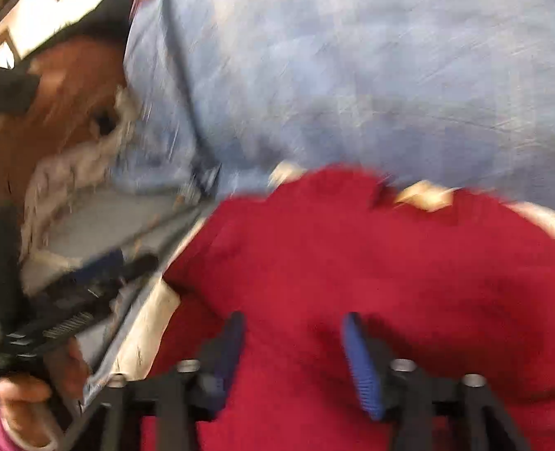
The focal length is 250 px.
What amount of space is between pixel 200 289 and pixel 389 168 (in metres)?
0.211

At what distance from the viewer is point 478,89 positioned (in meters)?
0.132

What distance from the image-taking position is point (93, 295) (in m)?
0.120

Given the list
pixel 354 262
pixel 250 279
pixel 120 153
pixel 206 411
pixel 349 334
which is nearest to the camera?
pixel 206 411

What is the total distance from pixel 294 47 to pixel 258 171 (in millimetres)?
185

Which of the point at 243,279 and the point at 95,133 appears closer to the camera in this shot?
the point at 243,279

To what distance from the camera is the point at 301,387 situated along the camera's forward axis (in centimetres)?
13.3

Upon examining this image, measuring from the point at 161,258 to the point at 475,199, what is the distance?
0.391 metres

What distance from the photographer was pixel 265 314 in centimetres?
17.1

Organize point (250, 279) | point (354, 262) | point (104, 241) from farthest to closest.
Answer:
point (104, 241), point (250, 279), point (354, 262)

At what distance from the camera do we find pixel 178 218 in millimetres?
372

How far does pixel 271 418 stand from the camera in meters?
0.126

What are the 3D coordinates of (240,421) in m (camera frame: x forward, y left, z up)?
(0.130, 0.027, -0.130)

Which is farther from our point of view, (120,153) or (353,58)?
(120,153)

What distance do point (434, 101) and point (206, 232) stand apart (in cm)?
24.8

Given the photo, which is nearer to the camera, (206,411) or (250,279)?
(206,411)

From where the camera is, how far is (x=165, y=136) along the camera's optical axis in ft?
1.195

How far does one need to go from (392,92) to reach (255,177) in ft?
0.762

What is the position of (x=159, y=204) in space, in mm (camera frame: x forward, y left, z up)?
(361, 181, 35)

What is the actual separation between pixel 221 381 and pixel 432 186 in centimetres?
22.2

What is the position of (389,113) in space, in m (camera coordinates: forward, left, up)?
(0.195, -0.098, 0.103)

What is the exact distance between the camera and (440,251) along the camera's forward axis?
5.78 inches

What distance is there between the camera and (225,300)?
7.63 inches
